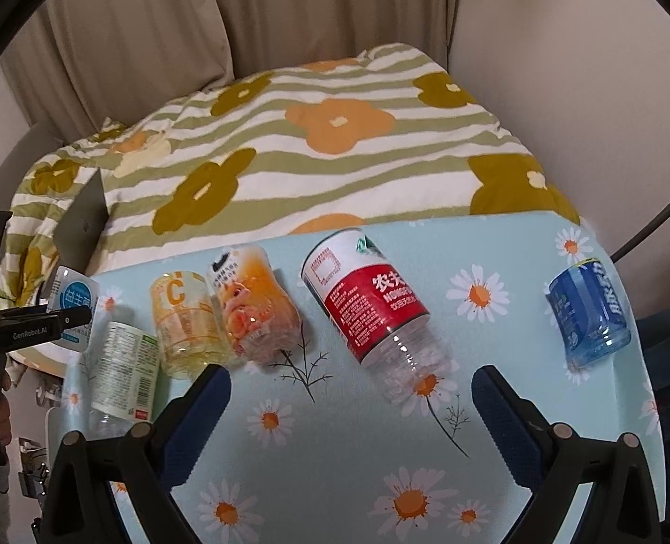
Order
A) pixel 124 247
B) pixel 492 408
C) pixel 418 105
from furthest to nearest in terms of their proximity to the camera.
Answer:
pixel 418 105, pixel 124 247, pixel 492 408

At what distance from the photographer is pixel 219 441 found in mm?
202

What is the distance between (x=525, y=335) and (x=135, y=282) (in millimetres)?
434

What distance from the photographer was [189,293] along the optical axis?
0.722 ft

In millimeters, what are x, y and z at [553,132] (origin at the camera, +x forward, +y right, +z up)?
(577, 618, 418)

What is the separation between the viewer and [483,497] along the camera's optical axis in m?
0.15

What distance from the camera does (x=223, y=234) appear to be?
1.759ft

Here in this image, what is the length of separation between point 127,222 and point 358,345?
777 millimetres

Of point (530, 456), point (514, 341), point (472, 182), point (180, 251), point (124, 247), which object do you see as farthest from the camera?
point (124, 247)

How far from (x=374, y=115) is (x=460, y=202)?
1.441 ft

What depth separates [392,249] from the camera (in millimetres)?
279

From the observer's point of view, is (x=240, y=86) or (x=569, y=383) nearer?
(x=569, y=383)

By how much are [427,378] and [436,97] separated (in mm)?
845

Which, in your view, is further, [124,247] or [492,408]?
[124,247]

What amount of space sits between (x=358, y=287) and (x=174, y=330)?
0.15 meters

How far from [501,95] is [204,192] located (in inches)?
39.65

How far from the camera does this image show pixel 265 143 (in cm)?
63.9

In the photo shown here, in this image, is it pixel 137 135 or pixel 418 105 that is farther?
pixel 137 135

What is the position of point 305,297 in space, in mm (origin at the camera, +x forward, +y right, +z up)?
(262, -27, -23)

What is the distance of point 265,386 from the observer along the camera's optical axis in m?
0.23

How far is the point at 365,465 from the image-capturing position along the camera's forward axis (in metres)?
0.18

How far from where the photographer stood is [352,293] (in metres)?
0.20

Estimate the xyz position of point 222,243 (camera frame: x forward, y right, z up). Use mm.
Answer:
(528, -217, 57)
